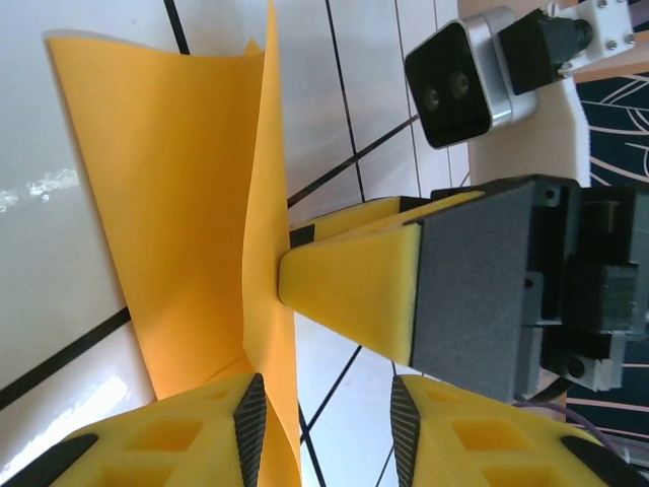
The lateral and vertical move bringing the gripper in line with the paper at <178, 132> is 1.8 inches to the left and 2.0 inches up.
The distance from the camera to the paper at <178, 132> is 4.7 inches.
